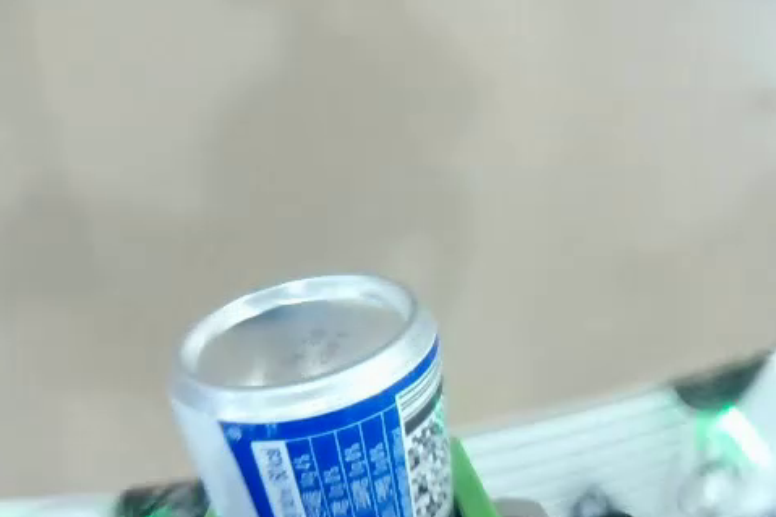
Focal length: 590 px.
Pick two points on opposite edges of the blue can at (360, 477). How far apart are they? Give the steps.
True size ≈ 4.6 cm
Edges: (207, 494), (450, 468)
Size in the image = √((450 − 207)² + (494 − 468)²) = 244 px
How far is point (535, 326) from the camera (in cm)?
35.6
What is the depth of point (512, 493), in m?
0.615
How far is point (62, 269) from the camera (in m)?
0.311
